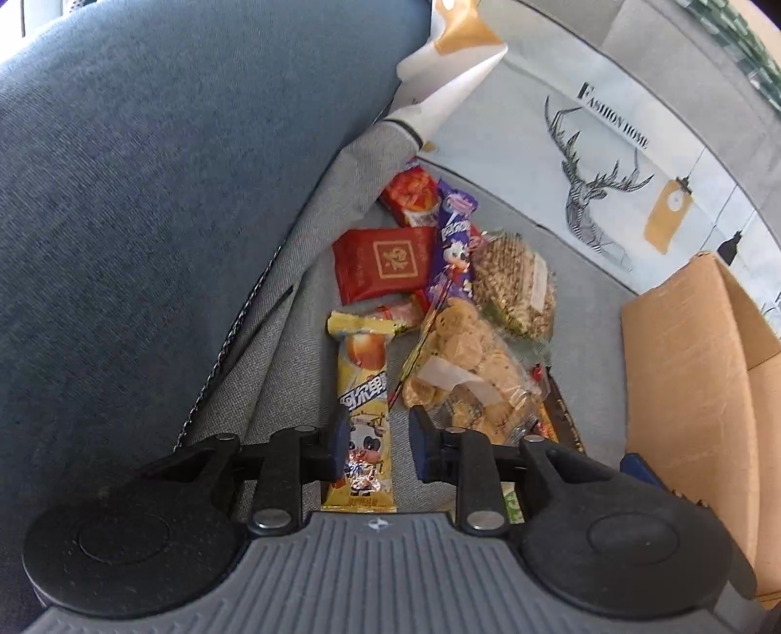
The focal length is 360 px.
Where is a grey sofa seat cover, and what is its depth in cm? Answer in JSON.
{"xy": [581, 303], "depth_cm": 32.2}
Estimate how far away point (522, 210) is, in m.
0.350
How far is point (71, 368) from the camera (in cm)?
6.4
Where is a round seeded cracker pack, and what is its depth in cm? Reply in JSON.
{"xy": [518, 288], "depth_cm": 25.2}
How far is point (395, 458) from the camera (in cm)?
20.4
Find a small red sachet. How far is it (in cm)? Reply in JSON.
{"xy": [413, 195], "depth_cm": 29.7}
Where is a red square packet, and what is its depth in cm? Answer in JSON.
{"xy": [386, 264], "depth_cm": 25.0}
